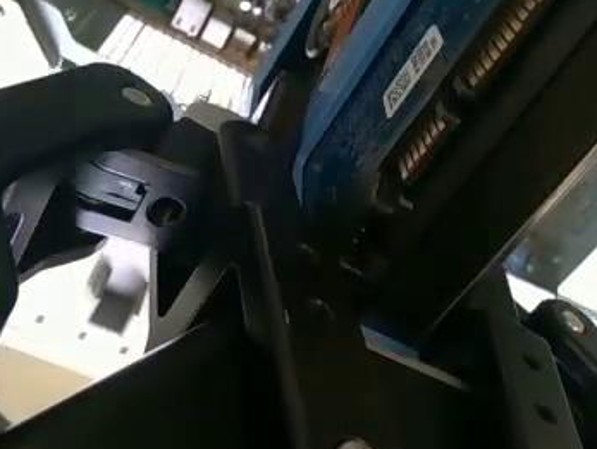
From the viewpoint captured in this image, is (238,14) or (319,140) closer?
(319,140)

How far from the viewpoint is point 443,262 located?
0.104 metres

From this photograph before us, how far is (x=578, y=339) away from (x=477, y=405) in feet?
0.102

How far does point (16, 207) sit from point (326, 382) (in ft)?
0.162

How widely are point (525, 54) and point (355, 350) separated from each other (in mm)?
45

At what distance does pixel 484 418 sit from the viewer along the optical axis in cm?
9.2

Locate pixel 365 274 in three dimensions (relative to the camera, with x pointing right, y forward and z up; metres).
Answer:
(0.011, 0.109, -0.008)

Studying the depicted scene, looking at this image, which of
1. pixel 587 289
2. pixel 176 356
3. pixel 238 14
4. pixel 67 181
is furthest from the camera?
pixel 238 14

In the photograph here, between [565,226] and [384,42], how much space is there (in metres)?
0.314

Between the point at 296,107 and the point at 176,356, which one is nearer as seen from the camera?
the point at 176,356

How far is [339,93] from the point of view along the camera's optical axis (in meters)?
0.124

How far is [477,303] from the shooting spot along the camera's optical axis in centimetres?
11.0

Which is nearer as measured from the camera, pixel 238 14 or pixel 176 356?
pixel 176 356

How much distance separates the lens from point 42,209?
0.323 ft

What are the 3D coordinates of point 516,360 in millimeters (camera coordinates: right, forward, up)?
(31, 98, -19)

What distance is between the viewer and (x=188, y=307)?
0.104 metres

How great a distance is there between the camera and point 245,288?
0.091 metres

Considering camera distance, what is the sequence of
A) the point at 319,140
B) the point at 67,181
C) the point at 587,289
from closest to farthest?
the point at 67,181
the point at 319,140
the point at 587,289

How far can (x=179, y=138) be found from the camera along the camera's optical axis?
0.116 m

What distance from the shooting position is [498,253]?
4.00 inches

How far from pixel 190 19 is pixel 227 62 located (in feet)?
0.116

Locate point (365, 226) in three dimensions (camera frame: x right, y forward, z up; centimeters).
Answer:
(1.1, 10.7, 0.0)

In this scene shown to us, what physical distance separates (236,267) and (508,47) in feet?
0.156
